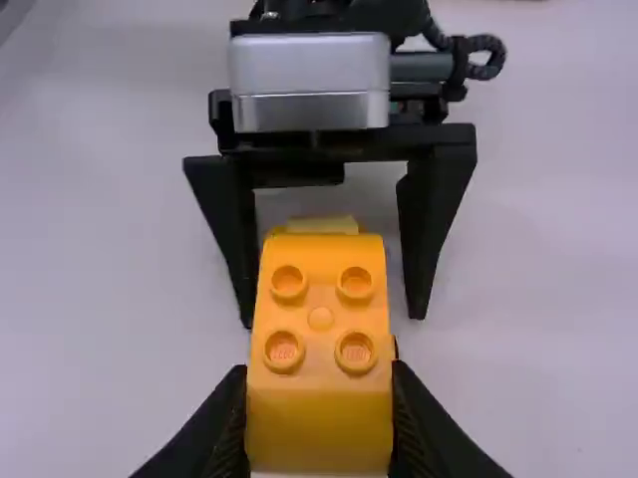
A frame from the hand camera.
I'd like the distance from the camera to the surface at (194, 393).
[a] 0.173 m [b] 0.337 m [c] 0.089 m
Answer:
a
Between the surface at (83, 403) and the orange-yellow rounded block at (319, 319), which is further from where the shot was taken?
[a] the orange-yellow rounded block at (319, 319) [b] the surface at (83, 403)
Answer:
b
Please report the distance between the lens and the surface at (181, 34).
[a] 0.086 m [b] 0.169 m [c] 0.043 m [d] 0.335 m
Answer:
d
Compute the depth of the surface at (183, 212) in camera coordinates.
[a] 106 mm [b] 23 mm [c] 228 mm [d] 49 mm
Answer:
c
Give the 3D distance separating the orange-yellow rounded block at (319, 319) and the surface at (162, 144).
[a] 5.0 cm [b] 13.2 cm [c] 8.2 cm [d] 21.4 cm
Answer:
d
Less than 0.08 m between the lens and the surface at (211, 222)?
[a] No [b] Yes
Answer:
a
